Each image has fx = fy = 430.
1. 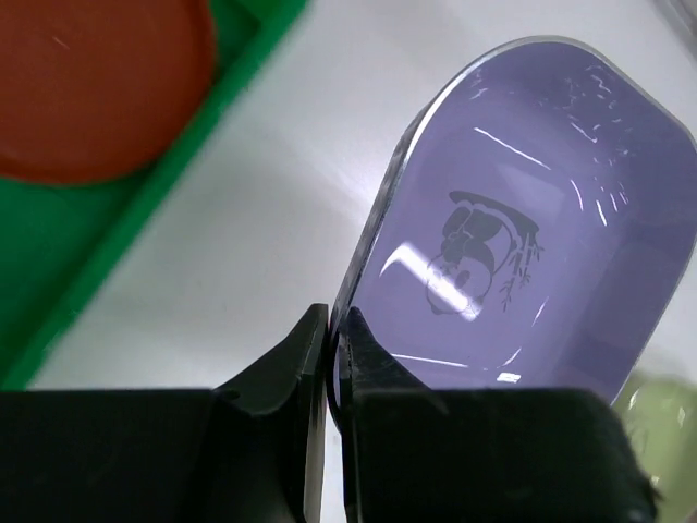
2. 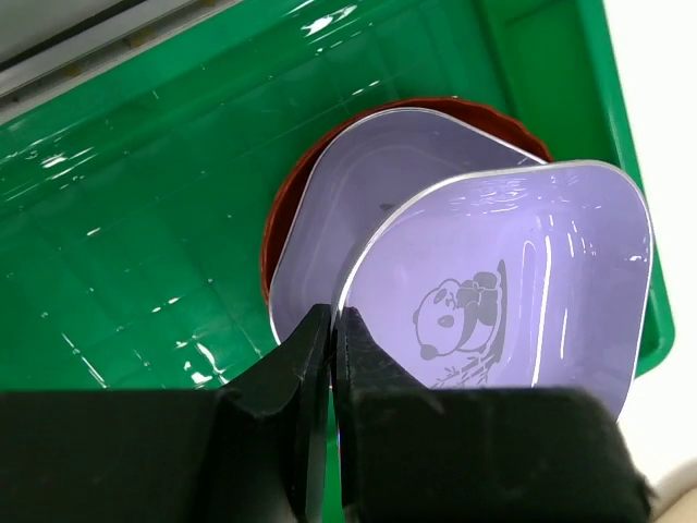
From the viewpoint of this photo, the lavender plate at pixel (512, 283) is 18.6 cm away.
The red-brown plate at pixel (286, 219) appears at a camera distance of 20.8 cm.
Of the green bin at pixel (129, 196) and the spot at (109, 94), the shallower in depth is the spot at (109, 94).
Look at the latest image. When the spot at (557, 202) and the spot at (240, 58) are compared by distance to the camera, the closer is the spot at (557, 202).
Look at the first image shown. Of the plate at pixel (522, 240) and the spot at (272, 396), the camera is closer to the spot at (272, 396).
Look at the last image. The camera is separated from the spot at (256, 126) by 21.5 cm.
